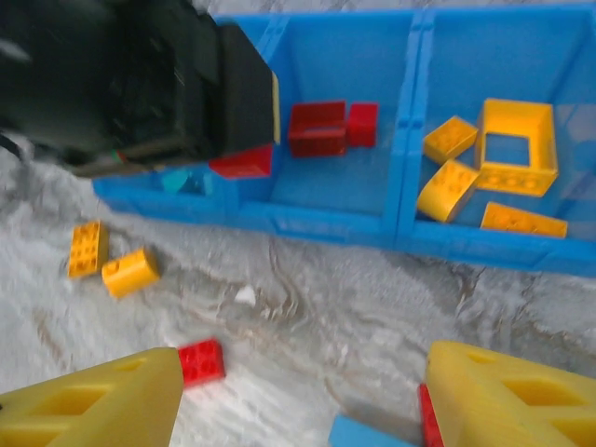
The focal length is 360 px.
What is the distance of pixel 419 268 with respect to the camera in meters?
0.333

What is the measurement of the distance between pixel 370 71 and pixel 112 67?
1.167 feet

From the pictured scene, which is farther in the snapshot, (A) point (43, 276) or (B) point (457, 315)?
(A) point (43, 276)

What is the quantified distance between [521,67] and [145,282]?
0.445m

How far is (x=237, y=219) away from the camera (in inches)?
13.39

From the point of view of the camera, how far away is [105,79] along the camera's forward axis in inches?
4.64

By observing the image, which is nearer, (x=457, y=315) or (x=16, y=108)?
(x=16, y=108)

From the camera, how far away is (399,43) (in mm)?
386

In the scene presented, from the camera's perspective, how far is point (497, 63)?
37.8 cm

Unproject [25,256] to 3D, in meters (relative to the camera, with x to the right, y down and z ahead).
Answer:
(-0.317, 0.038, 0.417)

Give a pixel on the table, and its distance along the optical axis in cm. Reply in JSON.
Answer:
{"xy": [307, 307], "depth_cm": 33.0}

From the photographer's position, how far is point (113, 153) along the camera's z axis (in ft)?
0.456

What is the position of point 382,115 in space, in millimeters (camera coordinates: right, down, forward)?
(101, -132, 444)

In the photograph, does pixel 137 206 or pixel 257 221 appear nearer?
pixel 257 221

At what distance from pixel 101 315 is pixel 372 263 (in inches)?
10.66

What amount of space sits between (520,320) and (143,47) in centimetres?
32.2

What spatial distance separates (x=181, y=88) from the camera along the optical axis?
119 mm

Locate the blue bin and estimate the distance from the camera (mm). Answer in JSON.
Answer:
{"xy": [317, 226], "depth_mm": 319}

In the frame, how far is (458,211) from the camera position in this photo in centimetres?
34.7

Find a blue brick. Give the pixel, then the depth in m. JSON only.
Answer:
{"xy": [369, 434], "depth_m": 0.241}
